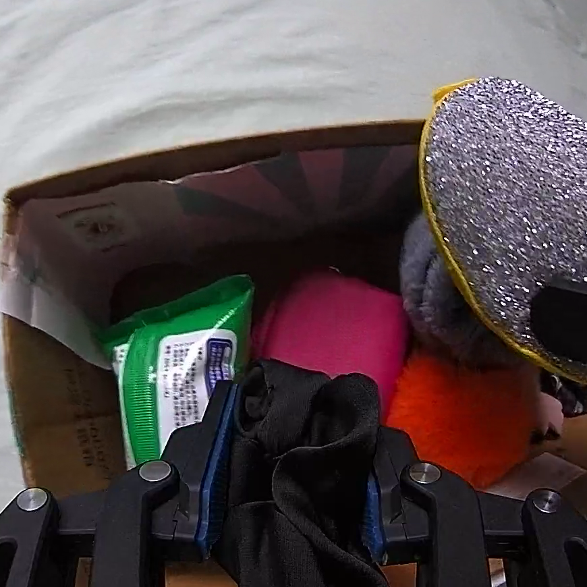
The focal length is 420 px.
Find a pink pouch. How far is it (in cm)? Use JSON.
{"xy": [330, 322], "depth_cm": 18.6}
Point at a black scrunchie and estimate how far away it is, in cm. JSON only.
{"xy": [278, 563], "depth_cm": 7.8}
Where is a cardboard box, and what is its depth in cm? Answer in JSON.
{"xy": [64, 401], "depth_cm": 13.0}
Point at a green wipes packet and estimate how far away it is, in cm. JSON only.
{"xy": [169, 353], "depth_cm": 14.8}
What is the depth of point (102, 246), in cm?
15.5
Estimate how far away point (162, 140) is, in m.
0.233
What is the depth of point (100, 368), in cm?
15.8
